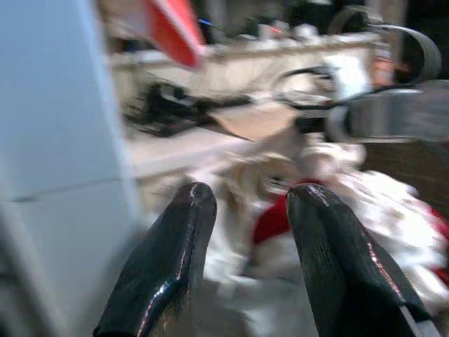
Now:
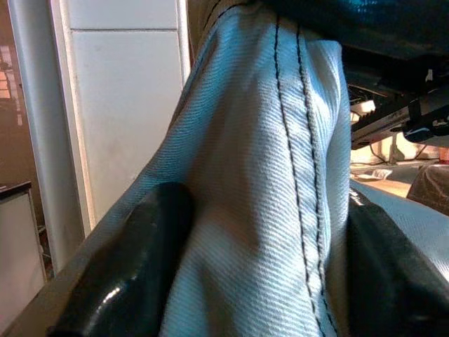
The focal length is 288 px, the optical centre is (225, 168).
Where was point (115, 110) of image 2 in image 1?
out of view
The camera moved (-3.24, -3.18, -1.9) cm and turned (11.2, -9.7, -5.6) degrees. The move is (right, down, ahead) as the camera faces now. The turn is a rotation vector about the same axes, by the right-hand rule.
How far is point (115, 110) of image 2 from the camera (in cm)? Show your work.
Match in image 1: out of view, so can't triangulate
Depth ≈ 36.8 cm
